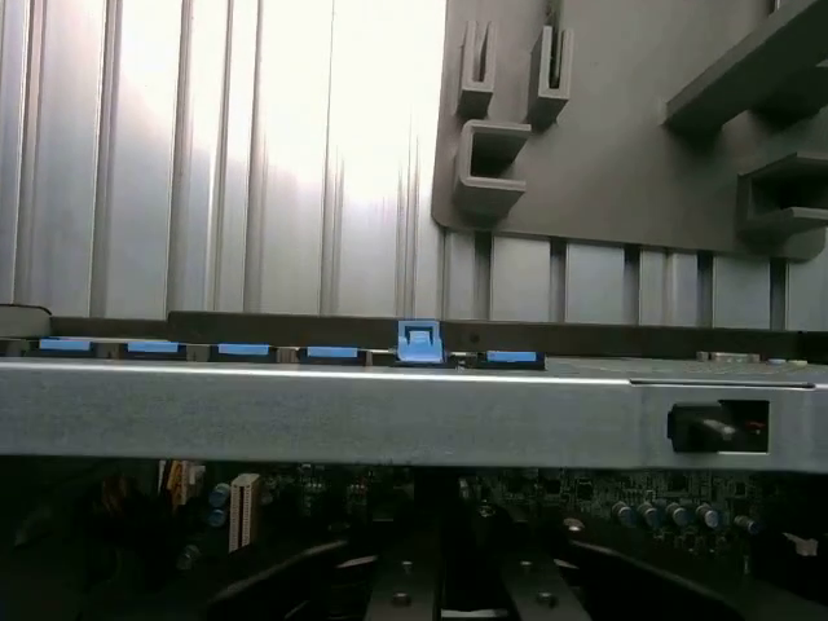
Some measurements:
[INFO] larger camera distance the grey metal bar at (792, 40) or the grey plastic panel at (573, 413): The grey metal bar
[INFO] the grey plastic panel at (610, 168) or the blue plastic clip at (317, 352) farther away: The grey plastic panel
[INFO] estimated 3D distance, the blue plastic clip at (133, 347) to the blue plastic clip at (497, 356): 8 centimeters
